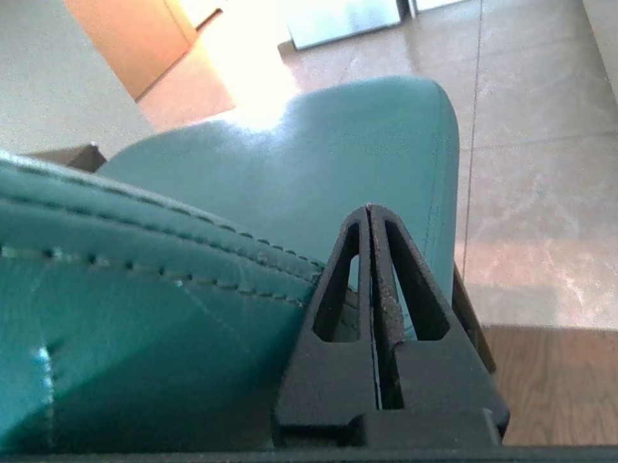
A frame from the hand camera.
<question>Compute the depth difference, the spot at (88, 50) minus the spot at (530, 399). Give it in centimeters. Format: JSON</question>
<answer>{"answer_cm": 56.6}</answer>
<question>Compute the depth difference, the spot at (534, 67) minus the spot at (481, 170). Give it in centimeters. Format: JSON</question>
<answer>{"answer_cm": 27.3}</answer>
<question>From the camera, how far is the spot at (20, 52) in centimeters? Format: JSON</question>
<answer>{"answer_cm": 112.1}</answer>
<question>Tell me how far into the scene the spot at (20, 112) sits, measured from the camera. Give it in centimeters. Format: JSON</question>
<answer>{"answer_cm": 112.9}</answer>
